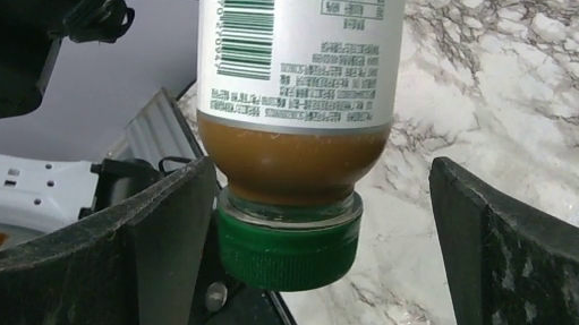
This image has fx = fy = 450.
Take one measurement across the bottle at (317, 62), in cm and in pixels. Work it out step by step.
Real size ≈ 4.9 cm
Edge pixels: (198, 58), (398, 65)
Apparent size = sqrt((398 - 198)^2 + (65 - 58)^2) = 200 px
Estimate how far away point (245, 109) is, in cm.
9.8
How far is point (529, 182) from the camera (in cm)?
36.4
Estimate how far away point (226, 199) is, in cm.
11.9
